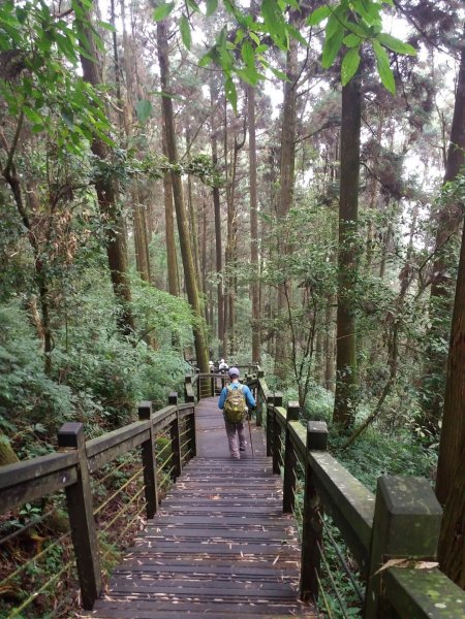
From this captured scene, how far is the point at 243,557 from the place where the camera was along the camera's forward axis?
3432mm

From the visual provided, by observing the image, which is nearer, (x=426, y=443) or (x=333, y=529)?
(x=333, y=529)

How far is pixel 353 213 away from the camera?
9805mm

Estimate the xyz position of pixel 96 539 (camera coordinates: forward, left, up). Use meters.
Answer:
(2.84, 0.97, -1.63)

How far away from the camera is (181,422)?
10328mm

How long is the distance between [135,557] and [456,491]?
2.64m

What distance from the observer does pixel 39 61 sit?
265 cm

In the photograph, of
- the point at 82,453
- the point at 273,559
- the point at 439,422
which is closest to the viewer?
the point at 82,453

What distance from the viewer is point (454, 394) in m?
3.07

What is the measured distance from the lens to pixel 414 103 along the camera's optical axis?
12.0 metres

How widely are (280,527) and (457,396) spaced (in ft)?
7.30

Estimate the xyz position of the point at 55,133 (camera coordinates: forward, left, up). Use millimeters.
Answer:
(3451, 1530, 1521)

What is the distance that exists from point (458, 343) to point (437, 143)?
22.4 meters

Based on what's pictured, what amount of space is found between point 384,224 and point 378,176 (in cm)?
470

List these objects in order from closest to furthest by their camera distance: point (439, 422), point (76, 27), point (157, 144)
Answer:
point (76, 27)
point (439, 422)
point (157, 144)

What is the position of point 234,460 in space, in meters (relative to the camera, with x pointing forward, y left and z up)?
(7.61, -0.03, -2.88)

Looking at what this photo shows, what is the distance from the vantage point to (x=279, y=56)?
48.5 feet

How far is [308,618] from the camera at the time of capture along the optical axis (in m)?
2.57

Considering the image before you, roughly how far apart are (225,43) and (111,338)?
7290 mm

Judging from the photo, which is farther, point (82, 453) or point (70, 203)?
point (70, 203)

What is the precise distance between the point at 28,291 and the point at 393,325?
648cm

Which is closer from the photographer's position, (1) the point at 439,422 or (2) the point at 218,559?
(2) the point at 218,559

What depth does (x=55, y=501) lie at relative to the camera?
170 inches
